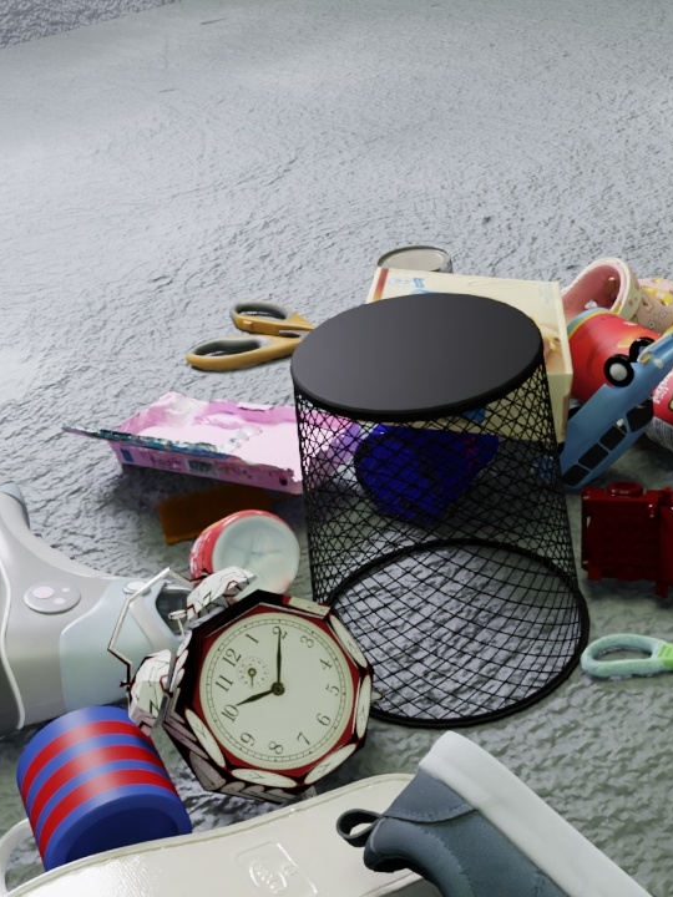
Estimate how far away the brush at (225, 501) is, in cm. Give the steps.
Opposite edges: (161, 531), (284, 496)
True size across the line of sight ≈ 10.0 cm
Size in pixels = √((284 - 161)² + (531 - 496)²) = 128 px
Focal length ≈ 1140 px
Distance = focal length × true size / size in pixels = 1140 × 10.0 / 128 = 89.1 cm
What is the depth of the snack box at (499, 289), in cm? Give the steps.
Opposite edges: (377, 267), (568, 407)
True size across the line of sight ≈ 17.8 cm
Size in pixels = √((568 - 377)² + (407 - 267)²) = 237 px
Distance = focal length × true size / size in pixels = 1140 × 17.8 / 237 = 85.6 cm
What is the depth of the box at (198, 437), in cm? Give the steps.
Opposite edges: (66, 427), (300, 456)
True size across the line of sight ≈ 18.6 cm
Size in pixels = √((300 - 66)² + (456 - 427)²) = 236 px
Distance = focal length × true size / size in pixels = 1140 × 18.6 / 236 = 89.8 cm
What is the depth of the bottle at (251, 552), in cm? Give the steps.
Opposite edges: (188, 555), (300, 555)
True size across the line of sight ≈ 7.4 cm
Size in pixels = 300 - 188 = 112 px
Distance = focal length × true size / size in pixels = 1140 × 7.4 / 112 = 75.3 cm
